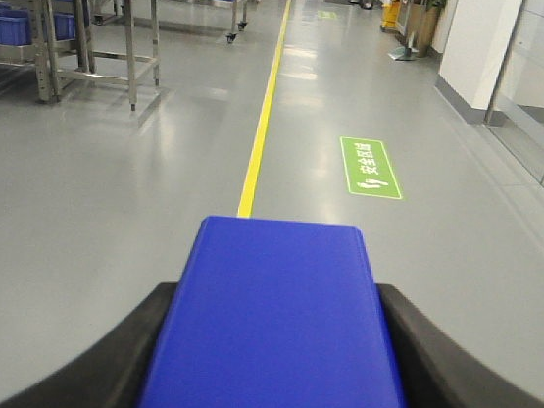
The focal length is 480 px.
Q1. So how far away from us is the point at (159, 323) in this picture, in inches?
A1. 4.2in

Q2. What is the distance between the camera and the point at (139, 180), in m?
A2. 2.247m

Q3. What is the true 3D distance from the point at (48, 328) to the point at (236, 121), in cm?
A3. 187.3cm

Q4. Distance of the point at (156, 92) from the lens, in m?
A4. 3.336m

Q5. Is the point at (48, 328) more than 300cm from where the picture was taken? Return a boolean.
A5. false

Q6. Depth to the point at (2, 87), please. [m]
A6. 3.109m

